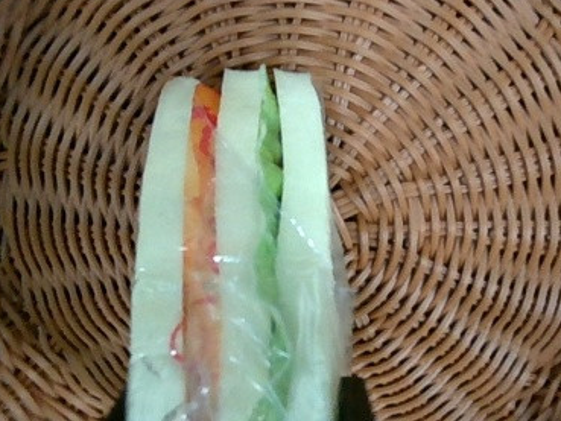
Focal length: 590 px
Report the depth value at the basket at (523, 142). roughly 0.188 m
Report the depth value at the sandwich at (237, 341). roughly 0.136 m
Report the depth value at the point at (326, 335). roughly 0.142 m
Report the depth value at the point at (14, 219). roughly 0.218 m
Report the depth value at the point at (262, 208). roughly 0.149 m
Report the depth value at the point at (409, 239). roughly 0.199 m
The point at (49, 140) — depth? roughly 0.207 m
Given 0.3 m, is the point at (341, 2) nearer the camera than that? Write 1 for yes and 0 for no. 1
